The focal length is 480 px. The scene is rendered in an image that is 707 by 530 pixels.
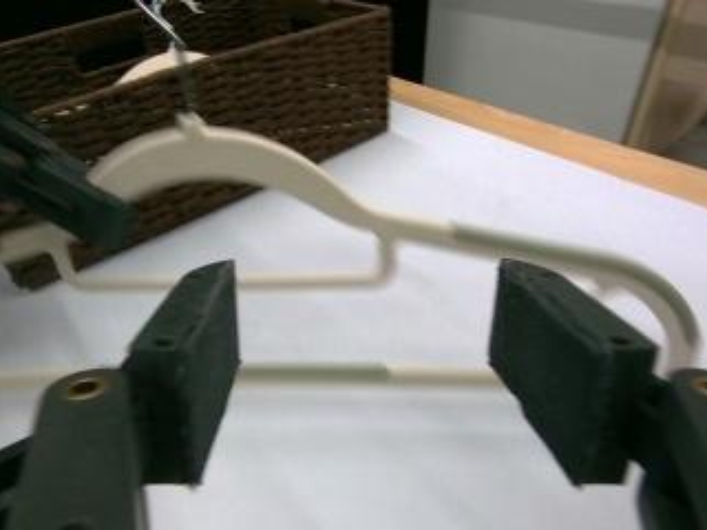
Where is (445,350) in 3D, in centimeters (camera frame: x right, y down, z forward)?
(5.4, 5.0, 28.7)

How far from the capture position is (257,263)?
0.359 meters

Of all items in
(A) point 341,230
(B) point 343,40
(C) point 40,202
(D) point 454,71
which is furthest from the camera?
(D) point 454,71

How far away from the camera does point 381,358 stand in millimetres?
284

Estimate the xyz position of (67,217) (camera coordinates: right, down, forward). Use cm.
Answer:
(-11.9, -2.0, 19.2)

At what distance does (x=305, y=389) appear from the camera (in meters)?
0.270

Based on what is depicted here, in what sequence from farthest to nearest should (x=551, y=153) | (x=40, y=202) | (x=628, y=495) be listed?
1. (x=551, y=153)
2. (x=628, y=495)
3. (x=40, y=202)

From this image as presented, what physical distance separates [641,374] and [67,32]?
60.3 cm

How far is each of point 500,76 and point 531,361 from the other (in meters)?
1.585

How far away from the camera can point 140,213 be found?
0.369m

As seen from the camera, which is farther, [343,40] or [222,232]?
[343,40]

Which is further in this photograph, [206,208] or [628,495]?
[206,208]

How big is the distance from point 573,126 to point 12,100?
1521 millimetres

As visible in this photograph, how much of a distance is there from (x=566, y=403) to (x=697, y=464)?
25 millimetres

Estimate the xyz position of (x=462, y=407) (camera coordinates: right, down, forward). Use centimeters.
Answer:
(5.7, 7.5, 25.7)

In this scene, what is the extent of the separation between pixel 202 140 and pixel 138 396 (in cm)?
14.2

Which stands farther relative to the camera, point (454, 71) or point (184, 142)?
point (454, 71)

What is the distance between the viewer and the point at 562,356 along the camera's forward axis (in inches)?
3.47

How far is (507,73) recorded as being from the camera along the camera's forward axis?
1.487 m

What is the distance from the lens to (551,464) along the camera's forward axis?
231 millimetres

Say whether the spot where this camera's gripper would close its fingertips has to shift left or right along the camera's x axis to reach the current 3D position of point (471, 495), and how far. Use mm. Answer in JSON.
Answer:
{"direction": "right", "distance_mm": 52}

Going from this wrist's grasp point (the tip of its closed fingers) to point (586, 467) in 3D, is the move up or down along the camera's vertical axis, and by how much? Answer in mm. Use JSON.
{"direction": "down", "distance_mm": 28}

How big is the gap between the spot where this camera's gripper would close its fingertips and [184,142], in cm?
12.2

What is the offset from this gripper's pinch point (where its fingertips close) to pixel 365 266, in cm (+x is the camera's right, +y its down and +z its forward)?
(0.6, -0.6, 23.7)

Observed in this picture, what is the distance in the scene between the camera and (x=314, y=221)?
39.6 cm

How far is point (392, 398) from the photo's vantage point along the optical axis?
26.3 centimetres

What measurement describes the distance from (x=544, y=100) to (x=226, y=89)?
1.335 metres
